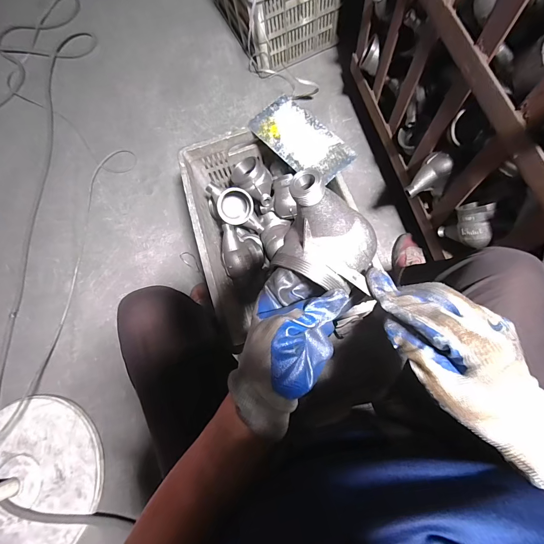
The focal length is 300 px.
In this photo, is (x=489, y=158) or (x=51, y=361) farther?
(x=51, y=361)

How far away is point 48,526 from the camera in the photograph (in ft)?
2.235

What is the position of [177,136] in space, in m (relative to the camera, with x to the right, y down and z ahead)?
(-0.318, -0.457, 1.027)

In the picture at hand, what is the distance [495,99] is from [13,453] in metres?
1.214

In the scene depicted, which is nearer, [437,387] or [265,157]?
[437,387]

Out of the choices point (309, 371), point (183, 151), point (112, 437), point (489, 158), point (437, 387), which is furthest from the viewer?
point (112, 437)

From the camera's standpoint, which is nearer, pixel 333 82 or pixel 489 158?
pixel 489 158

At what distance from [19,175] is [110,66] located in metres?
0.513

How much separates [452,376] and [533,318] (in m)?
0.238

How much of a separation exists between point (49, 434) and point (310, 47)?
1.383 metres

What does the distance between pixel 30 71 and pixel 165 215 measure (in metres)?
0.844

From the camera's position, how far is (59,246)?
0.937 meters

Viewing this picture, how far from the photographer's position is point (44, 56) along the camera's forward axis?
1.164 meters

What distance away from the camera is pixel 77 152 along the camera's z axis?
1051mm

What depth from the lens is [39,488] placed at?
0.710 m

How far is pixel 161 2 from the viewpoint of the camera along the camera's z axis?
1213mm

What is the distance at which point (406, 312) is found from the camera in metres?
0.224

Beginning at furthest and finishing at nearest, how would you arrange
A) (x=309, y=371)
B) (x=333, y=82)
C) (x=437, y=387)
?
(x=333, y=82)
(x=309, y=371)
(x=437, y=387)

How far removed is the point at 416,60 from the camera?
2.051ft

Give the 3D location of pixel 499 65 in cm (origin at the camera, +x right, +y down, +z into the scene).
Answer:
(34.1, -31.0, 45.7)

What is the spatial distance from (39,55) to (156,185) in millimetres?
771

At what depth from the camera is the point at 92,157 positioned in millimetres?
1043

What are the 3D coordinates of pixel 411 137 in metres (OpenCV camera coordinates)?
(0.347, -0.336, 0.761)
